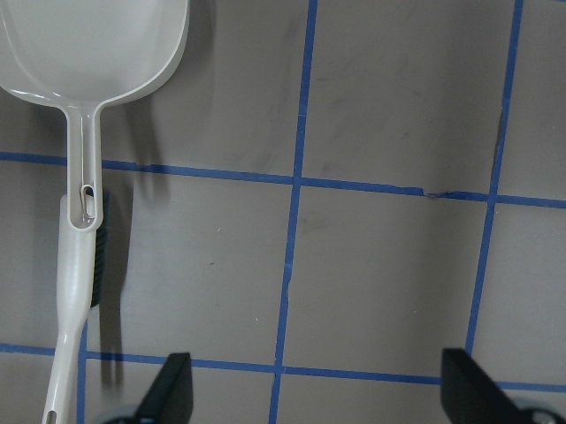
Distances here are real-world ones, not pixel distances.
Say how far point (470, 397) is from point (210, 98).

42.2 cm.

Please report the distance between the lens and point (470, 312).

50.7 cm.

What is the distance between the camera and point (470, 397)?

12.3 cm.

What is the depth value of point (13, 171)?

47.9 cm.

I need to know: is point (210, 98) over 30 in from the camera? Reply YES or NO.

NO.

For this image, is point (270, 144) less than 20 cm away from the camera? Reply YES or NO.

NO.

